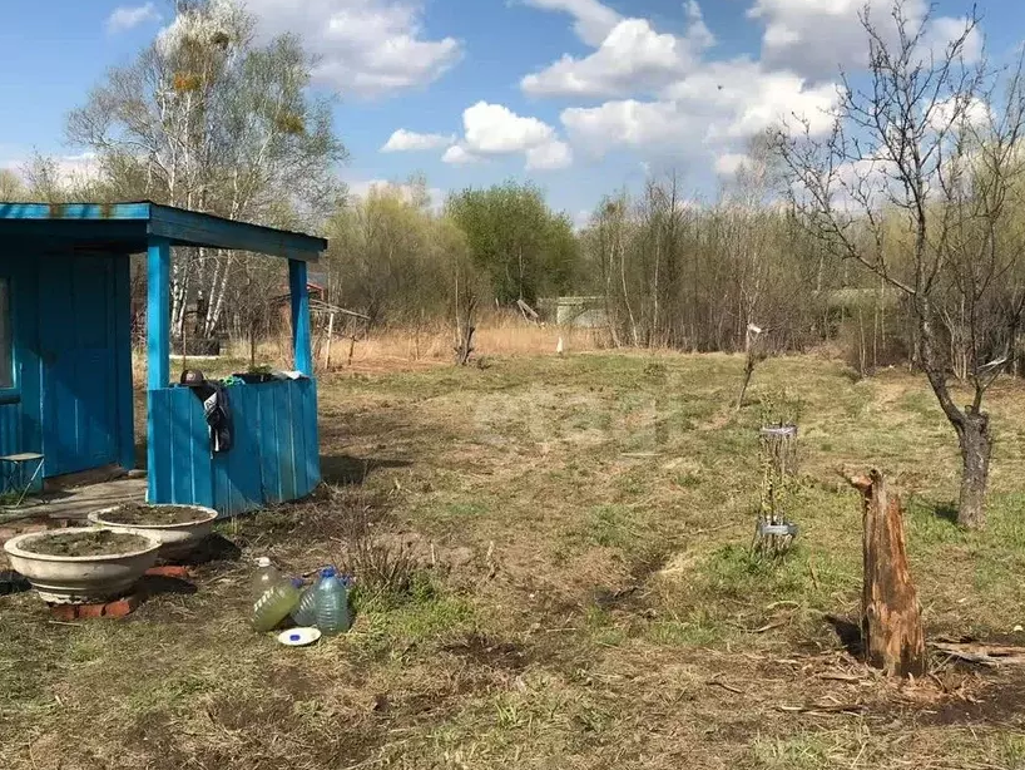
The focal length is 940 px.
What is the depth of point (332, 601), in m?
5.410
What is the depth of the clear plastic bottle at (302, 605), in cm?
546.5
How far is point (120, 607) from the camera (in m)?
5.492
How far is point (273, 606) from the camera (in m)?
5.387
